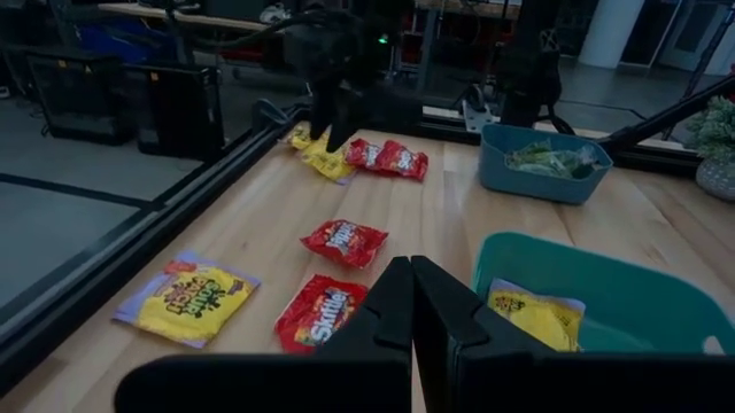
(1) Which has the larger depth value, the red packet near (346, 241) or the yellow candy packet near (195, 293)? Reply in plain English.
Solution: The red packet, I'd say.
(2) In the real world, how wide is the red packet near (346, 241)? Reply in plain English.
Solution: Just about 57 millimeters.
